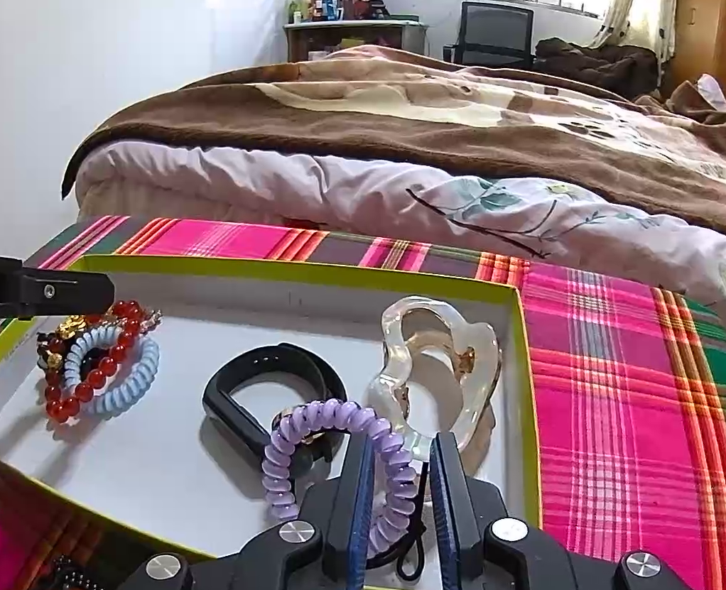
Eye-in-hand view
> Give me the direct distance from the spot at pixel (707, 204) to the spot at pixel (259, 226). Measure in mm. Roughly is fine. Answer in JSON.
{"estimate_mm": 740}
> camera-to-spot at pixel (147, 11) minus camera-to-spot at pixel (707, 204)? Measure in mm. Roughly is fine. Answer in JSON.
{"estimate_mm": 727}
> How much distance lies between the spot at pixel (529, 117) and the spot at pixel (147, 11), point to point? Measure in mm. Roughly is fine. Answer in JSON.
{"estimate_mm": 1502}
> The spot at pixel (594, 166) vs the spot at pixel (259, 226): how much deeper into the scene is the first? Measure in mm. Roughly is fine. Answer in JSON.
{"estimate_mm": 301}
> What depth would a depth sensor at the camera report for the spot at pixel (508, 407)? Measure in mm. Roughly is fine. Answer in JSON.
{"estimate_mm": 180}
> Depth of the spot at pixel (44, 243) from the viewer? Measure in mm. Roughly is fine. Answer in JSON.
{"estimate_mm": 1193}
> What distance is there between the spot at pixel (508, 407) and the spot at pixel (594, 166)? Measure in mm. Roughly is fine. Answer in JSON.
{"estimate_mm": 627}
